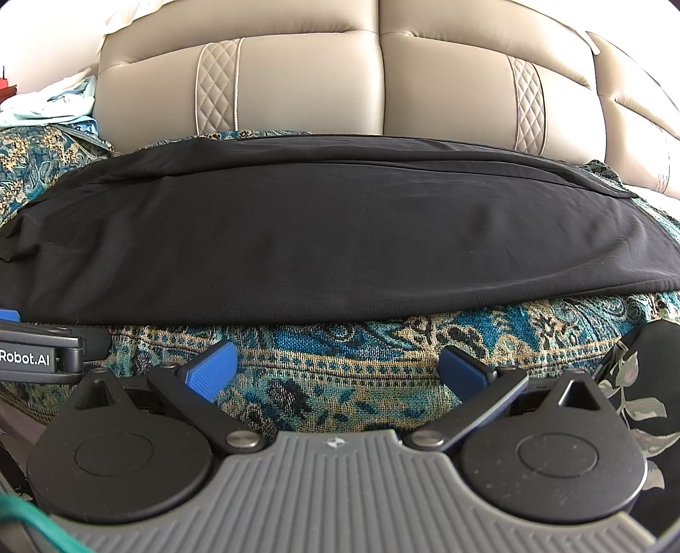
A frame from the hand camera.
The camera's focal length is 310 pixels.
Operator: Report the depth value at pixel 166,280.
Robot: 20.2 cm
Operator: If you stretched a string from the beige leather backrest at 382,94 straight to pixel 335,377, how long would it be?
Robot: 57.1 cm
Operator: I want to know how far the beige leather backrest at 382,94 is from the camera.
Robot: 55.8 cm
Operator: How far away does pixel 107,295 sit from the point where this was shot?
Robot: 19.0 cm
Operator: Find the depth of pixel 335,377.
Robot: 16.1 cm
